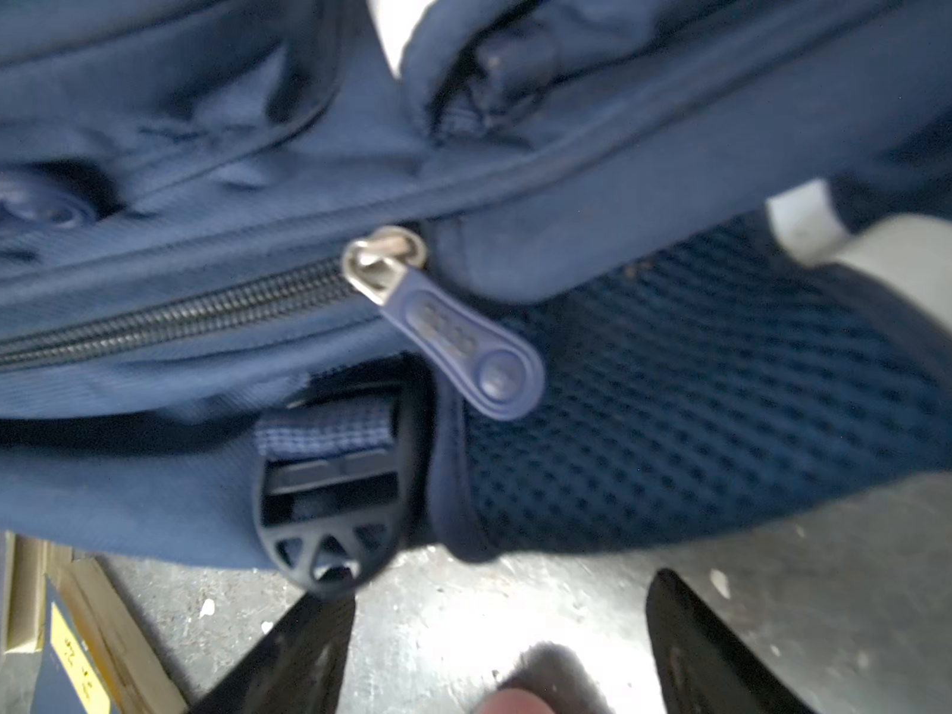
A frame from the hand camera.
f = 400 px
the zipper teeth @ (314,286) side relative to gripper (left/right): Left
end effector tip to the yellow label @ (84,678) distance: 31.5 centimetres
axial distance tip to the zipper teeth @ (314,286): 2.2 centimetres
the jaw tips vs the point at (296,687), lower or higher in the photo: Higher
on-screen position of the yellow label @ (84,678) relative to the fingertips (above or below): Below
